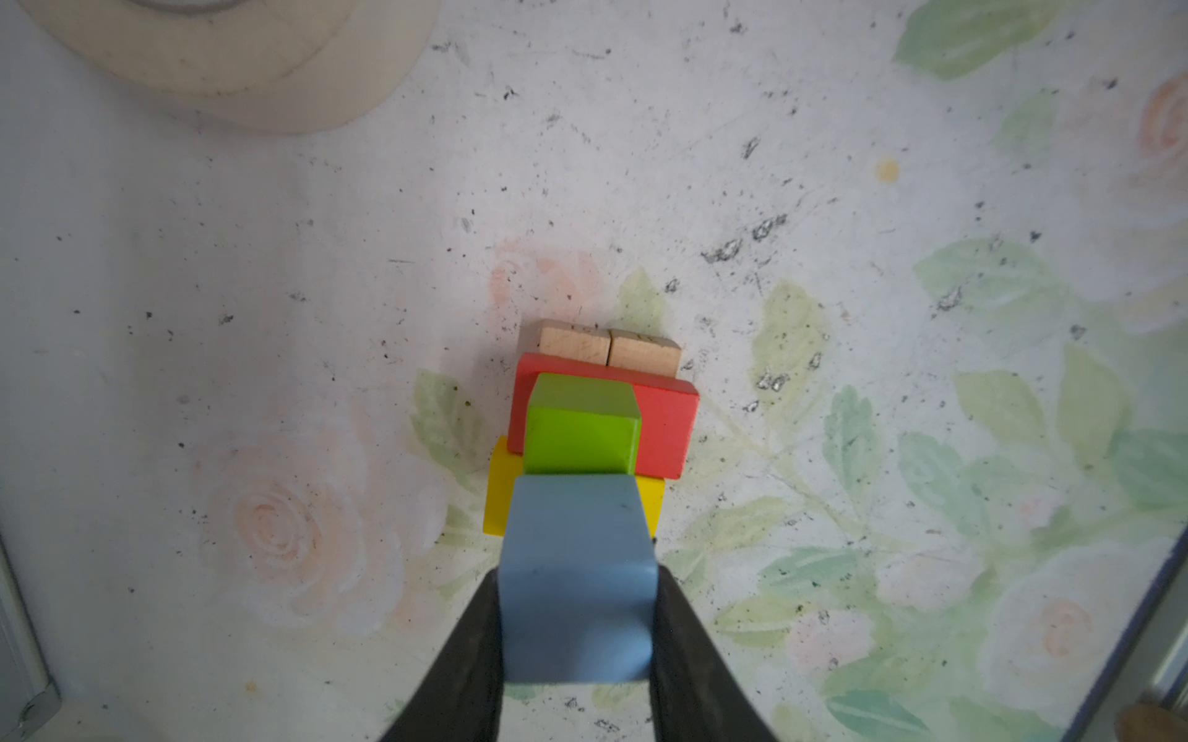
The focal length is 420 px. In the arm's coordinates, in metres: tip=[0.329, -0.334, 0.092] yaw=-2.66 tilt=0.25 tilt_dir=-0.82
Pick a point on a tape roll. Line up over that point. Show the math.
Tape roll: pixel (286, 65)
Where the gripper would land: (575, 598)
Gap right in the image ~ -0.079 m
Gap up in the image ~ 0.116 m
Image right, in the arm's axes = (cos(yaw), sin(yaw)) = (cos(-2.66), sin(-2.66)) = (-0.886, -0.463)
Image up, in the arm's axes = (-sin(yaw), cos(yaw)) = (0.463, -0.886)
Move = gap right * image right + gap up * image up = -0.079 * (-0.886, -0.463) + 0.116 * (0.463, -0.886) = (0.124, -0.066) m
New position = tip + move = (0.329, -0.334) + (0.124, -0.066) = (0.453, -0.400) m
Distance to move = sqrt(0.124**2 + (-0.066)**2) = 0.140 m
Already lined up (within 0.02 m)? 0.140 >= 0.02, so no
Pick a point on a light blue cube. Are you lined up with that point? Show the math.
Light blue cube: pixel (579, 573)
Where the gripper would land: (575, 598)
Gap right in the image ~ 0.001 m
Gap up in the image ~ 0.015 m
Image right, in the arm's axes = (cos(yaw), sin(yaw)) = (cos(-2.66), sin(-2.66)) = (-0.886, -0.463)
Image up, in the arm's axes = (-sin(yaw), cos(yaw)) = (0.463, -0.886)
Move = gap right * image right + gap up * image up = 0.001 * (-0.886, -0.463) + 0.015 * (0.463, -0.886) = (0.006, -0.014) m
New position = tip + move = (0.329, -0.334) + (0.006, -0.014) = (0.335, -0.348) m
Distance to move = sqrt(0.006**2 + (-0.014)**2) = 0.015 m
Lined up (within 0.02 m)? 0.015 < 0.02, so yes
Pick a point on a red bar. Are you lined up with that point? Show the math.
Red bar: pixel (666, 397)
Where the gripper would land: (575, 598)
Gap right in the image ~ 0.026 m
Gap up in the image ~ 0.029 m
Image right, in the arm's axes = (cos(yaw), sin(yaw)) = (cos(-2.66), sin(-2.66)) = (-0.886, -0.463)
Image up, in the arm's axes = (-sin(yaw), cos(yaw)) = (0.463, -0.886)
Move = gap right * image right + gap up * image up = 0.026 * (-0.886, -0.463) + 0.029 * (0.463, -0.886) = (-0.010, -0.038) m
New position = tip + move = (0.329, -0.334) + (-0.010, -0.038) = (0.319, -0.372) m
Distance to move = sqrt((-0.010)**2 + (-0.038)**2) = 0.039 m
Lined up (within 0.02 m)? 0.039 >= 0.02, so no
